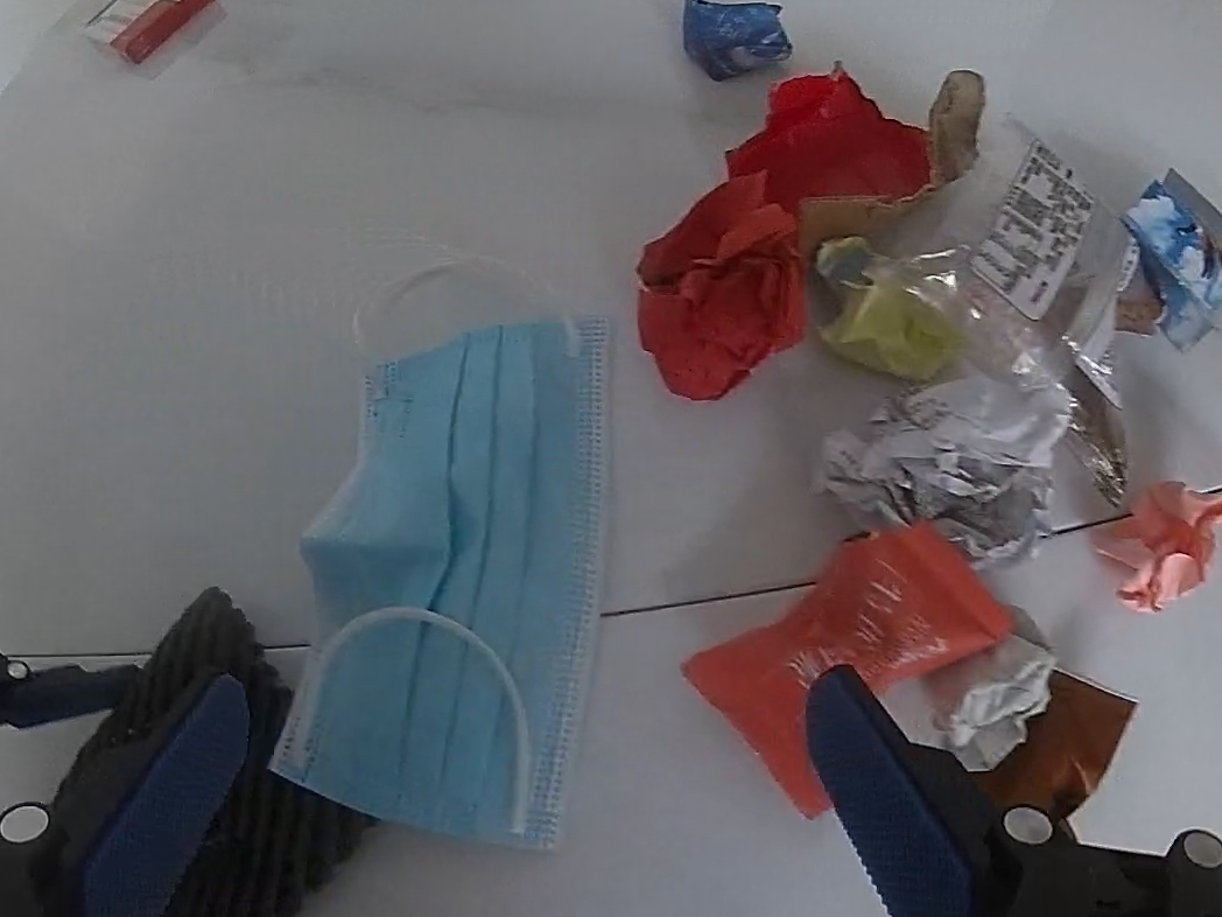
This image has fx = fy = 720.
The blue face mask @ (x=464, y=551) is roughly 8.8 centimetres across.
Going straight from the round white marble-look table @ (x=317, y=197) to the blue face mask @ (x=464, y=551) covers 19.0 centimetres.
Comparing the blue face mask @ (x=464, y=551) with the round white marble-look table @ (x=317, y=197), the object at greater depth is the round white marble-look table.
